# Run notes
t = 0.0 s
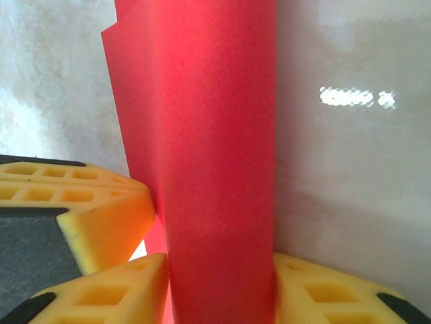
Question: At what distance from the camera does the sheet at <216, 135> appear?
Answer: 6 centimetres

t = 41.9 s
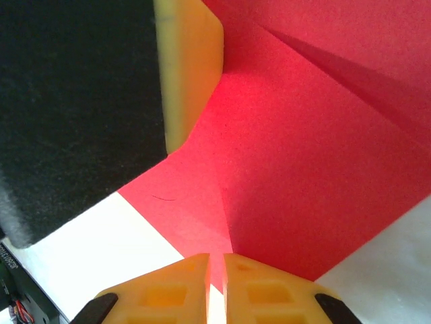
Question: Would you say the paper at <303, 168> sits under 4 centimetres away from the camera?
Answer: No

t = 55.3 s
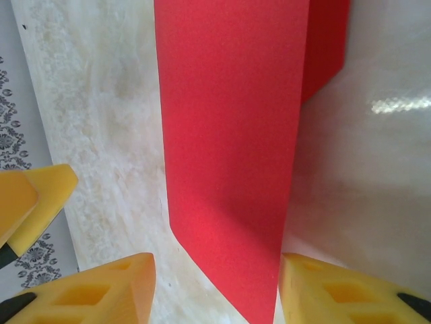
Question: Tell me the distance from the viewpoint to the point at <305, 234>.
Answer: 10 centimetres

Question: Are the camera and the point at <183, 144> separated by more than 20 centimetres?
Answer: No

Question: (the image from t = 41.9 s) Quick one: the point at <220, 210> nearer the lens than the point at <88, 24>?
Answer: No

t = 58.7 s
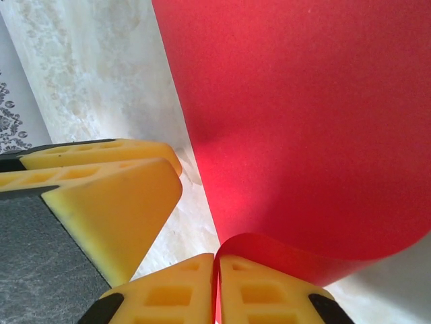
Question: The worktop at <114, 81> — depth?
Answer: 17 centimetres

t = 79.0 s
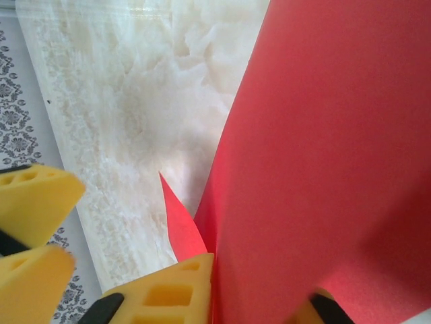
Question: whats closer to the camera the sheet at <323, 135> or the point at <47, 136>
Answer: The sheet at <323, 135>

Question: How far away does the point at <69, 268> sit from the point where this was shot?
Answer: 10 centimetres

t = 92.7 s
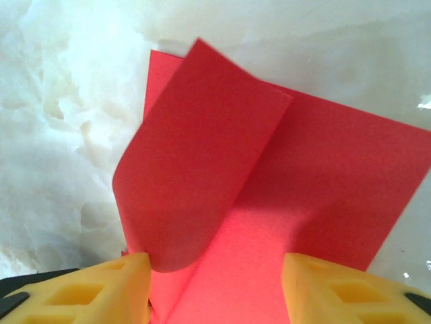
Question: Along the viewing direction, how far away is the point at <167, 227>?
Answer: 9 centimetres

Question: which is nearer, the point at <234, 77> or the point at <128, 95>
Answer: The point at <234, 77>

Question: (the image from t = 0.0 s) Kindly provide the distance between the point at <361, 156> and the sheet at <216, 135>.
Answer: 4 centimetres

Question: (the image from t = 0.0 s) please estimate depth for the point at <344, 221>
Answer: 7 centimetres

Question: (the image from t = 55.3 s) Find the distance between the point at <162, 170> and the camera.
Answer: 18 centimetres

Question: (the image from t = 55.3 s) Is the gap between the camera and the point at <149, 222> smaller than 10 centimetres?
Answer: No

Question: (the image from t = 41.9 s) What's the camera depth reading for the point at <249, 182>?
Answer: 9 centimetres

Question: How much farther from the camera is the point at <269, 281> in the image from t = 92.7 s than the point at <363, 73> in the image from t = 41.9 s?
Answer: 4 centimetres

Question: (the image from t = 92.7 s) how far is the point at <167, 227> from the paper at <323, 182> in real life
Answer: 5 centimetres

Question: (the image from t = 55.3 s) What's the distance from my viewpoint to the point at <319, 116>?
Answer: 9 centimetres

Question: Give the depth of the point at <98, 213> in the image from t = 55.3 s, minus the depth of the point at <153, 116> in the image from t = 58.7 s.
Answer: 18 centimetres

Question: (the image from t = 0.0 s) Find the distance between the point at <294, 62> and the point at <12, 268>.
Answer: 10 centimetres

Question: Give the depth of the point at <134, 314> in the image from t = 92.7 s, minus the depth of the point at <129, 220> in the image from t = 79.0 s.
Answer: -20 centimetres

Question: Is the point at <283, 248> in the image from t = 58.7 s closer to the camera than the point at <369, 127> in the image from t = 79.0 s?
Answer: No

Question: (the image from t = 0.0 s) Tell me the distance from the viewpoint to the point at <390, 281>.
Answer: 7 centimetres

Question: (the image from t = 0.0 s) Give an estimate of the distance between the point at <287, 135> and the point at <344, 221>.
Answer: 3 centimetres

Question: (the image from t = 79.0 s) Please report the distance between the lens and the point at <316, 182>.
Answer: 9 centimetres

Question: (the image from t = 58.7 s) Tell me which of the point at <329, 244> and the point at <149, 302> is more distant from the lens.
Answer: The point at <329, 244>

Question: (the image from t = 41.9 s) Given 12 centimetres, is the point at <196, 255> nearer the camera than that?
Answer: Yes

